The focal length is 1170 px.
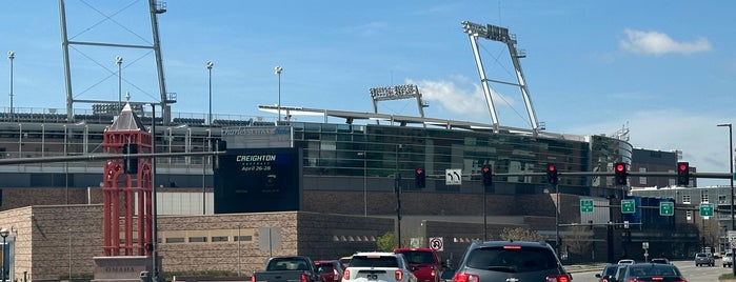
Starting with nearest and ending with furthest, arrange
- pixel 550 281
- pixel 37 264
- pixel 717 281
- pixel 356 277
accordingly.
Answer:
pixel 550 281
pixel 356 277
pixel 717 281
pixel 37 264

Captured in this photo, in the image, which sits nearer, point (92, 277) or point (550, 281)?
point (550, 281)

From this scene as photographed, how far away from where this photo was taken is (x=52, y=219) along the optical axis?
76.6 m

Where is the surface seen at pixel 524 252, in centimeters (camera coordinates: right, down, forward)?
(283, 200, 2106)

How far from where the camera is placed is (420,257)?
4106cm

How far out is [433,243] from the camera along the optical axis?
60562 millimetres

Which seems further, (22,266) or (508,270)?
(22,266)

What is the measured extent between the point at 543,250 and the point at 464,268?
147 centimetres

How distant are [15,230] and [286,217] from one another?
18.3m

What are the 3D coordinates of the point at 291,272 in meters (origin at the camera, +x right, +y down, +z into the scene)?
(-2.29, 3.90, 34.72)

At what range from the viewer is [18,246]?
7831 cm

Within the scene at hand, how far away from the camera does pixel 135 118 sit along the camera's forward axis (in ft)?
221

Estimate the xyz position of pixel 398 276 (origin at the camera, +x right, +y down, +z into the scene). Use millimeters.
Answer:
(845, 3745, 32312)

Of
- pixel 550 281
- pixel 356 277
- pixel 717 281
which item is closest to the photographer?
pixel 550 281

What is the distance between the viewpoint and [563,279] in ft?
68.2

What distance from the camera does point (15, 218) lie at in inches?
3120

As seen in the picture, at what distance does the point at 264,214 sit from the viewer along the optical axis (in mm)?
79125

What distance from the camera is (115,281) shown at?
64000 mm

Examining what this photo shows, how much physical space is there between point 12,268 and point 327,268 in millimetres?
38687

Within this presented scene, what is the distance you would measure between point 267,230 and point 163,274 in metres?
23.9

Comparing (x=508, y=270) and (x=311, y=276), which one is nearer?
(x=508, y=270)

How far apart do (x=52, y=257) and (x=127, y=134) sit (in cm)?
1442

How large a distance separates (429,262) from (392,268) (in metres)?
8.65
